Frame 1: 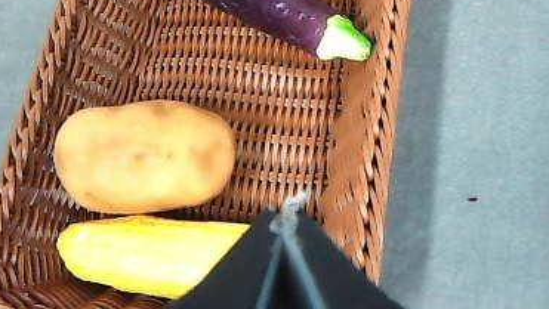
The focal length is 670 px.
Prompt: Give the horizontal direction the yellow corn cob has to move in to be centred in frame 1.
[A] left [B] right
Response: B

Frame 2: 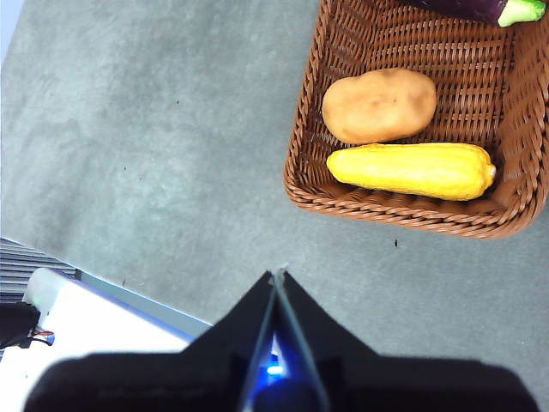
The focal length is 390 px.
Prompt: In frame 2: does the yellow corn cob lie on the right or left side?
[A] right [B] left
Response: A

